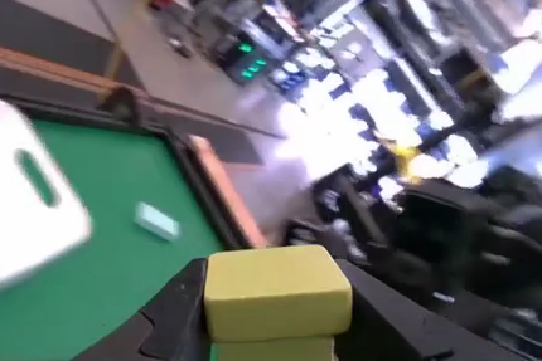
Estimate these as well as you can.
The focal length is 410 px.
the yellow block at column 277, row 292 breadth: 1.2 in
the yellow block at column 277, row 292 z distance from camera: 3.3 in
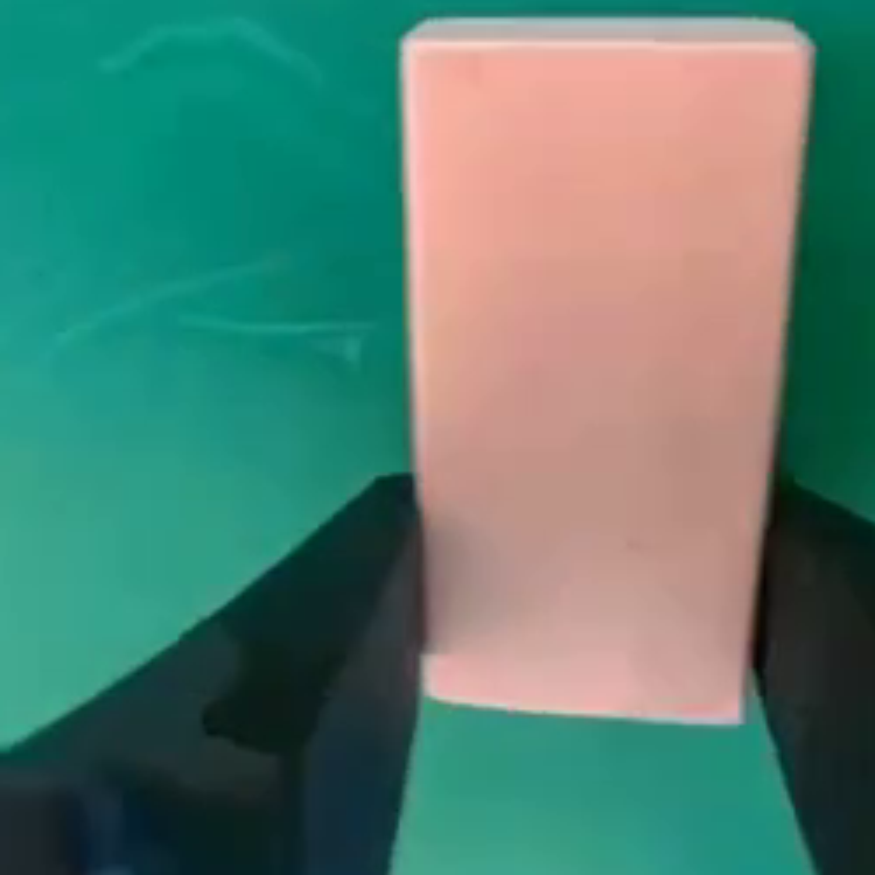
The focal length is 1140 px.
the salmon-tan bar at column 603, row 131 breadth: 1.1 in
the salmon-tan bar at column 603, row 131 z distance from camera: 3.3 in
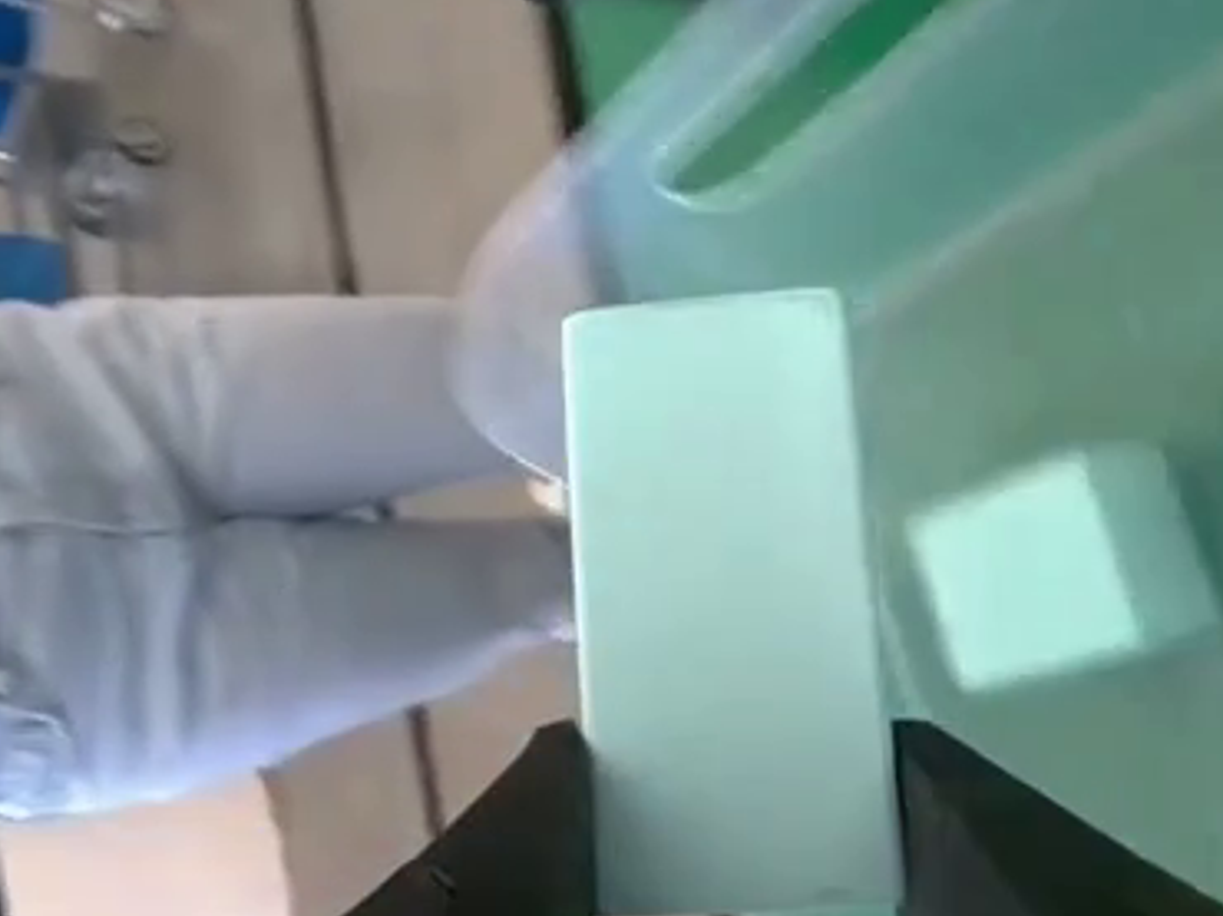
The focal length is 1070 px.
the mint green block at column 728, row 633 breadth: 1.0 in
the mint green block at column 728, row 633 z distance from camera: 3.8 in
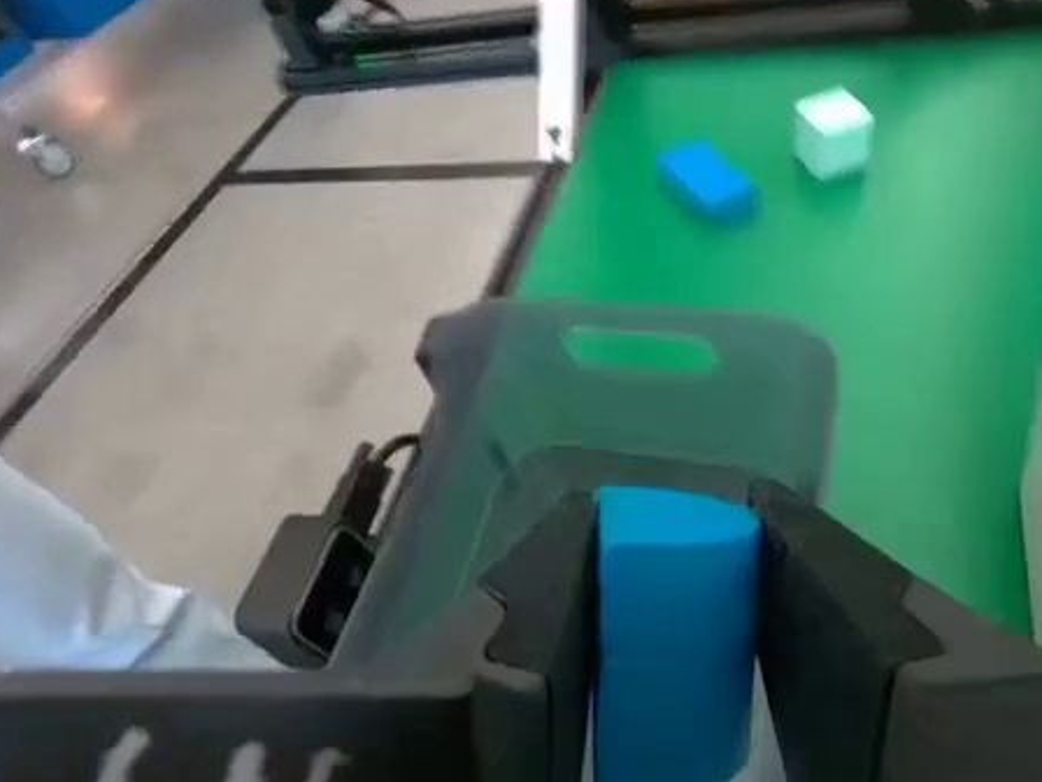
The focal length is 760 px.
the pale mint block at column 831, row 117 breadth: 1.5 in
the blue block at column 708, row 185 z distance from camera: 15.5 in
